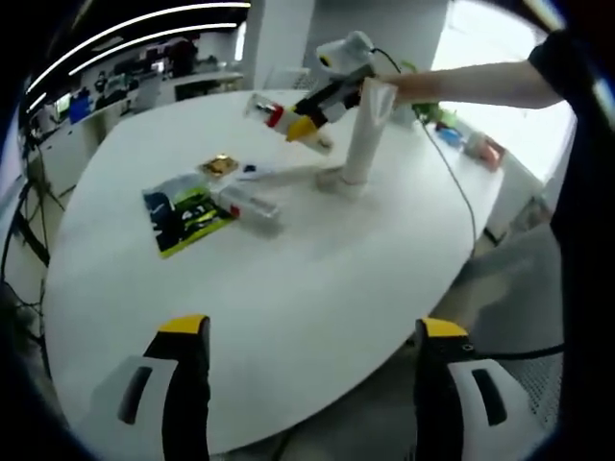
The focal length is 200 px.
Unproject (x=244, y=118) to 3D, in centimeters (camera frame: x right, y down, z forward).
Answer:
(-20.7, -33.9, 53.3)

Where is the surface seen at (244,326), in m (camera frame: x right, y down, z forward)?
(-0.064, 0.091, 0.170)

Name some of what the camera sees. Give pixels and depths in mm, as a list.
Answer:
- tall white tube (361, 129): 235 mm

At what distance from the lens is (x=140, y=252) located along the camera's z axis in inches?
7.54

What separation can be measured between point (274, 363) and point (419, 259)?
0.753 feet

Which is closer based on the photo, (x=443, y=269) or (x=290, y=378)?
(x=290, y=378)

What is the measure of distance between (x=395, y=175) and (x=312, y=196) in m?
0.228

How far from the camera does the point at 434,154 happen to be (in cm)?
64.3

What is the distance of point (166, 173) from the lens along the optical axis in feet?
0.998

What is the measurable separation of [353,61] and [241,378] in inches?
15.34

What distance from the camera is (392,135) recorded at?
65.3 centimetres

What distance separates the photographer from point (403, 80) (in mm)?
231

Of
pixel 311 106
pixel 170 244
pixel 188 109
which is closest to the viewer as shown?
pixel 170 244

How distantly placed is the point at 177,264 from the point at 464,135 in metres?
2.572

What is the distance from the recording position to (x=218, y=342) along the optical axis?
15.3cm

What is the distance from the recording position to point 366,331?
0.184m

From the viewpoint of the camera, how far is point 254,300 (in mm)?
190

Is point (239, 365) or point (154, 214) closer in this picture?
point (239, 365)
